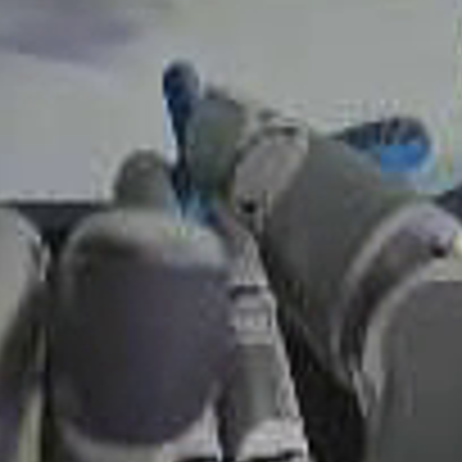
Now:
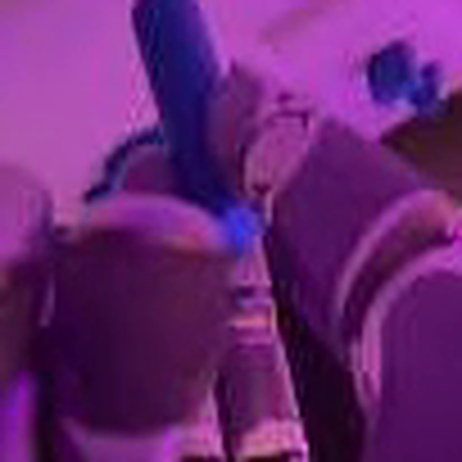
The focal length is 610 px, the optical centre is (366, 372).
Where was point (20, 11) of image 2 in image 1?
[302, 3]
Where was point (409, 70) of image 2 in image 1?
out of view
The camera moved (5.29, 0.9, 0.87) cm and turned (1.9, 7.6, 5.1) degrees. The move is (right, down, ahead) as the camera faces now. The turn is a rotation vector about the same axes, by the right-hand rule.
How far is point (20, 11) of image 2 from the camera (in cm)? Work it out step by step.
In image 1: (302, 3)
Lens distortion: too large to triangulate
Depth: about 14.5 cm
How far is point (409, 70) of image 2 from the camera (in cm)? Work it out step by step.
In image 1: out of view, so can't triangulate
Depth: about 25.0 cm
